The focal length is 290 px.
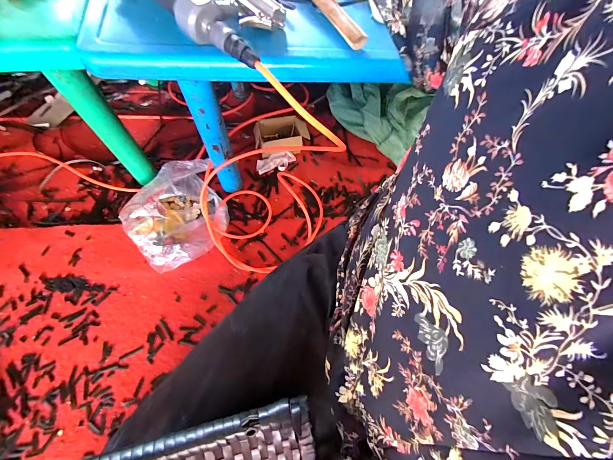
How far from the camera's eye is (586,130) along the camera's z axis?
0.356ft

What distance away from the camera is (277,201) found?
2.907 ft

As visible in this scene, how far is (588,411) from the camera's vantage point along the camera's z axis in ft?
0.364

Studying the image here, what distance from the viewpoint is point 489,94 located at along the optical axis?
0.489 feet

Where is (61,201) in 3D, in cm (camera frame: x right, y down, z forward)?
(-70.5, -8.1, 83.0)

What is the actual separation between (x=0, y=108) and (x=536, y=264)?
148.8cm

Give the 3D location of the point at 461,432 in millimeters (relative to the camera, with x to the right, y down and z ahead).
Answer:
(82, 107, 153)

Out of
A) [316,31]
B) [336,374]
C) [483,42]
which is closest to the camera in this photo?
[483,42]

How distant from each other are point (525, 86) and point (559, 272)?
0.088 m

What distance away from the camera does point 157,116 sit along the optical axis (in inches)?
39.08

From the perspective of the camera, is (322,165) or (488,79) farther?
(322,165)

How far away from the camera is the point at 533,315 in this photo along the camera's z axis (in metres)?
0.120

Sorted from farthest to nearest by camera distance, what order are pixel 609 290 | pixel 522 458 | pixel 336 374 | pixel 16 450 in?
pixel 16 450 > pixel 336 374 > pixel 522 458 > pixel 609 290

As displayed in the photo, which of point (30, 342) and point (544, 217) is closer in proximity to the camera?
point (544, 217)

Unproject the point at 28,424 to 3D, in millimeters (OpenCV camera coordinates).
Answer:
(-604, 422, 628)

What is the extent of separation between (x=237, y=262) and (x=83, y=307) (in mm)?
391

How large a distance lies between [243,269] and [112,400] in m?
0.408

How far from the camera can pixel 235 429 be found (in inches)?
10.41

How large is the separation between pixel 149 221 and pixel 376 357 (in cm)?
72.1

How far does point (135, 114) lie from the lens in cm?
100.0

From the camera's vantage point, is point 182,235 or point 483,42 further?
point 182,235

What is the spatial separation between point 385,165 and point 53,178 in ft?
3.349

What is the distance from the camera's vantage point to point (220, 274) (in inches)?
30.74
